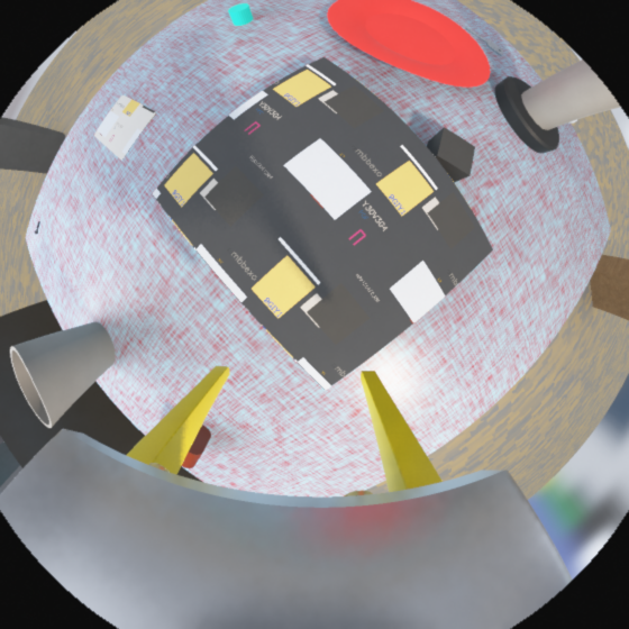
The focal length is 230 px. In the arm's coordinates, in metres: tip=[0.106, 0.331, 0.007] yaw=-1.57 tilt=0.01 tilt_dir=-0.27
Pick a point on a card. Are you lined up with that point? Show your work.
Card: pixel (131, 133)
Spot straight below the gripper: (298, 343)
Gap right in the picture ≈ -0.162 m
Gap up in the picture ≈ 0.182 m
Picture right, in the arm's axes = (cos(yaw), sin(yaw)) = (cos(-1.57), sin(-1.57)) = (0.001, -1.000)
Picture up, in the arm's axes = (-sin(yaw), cos(yaw)) = (1.000, 0.001)
Move = gap right × picture right + gap up × picture up = -0.162 × (0.001, -1.000) + 0.182 × (1.000, 0.001) = (0.182, 0.162) m
Goal = tip + move = (0.106, 0.331) + (0.182, 0.162) = (0.288, 0.493) m
Length of the move = √(0.182² + 0.162²) = 0.244 m
Lined up (within 0.02 m)? 0.244 ≥ 0.02, so no
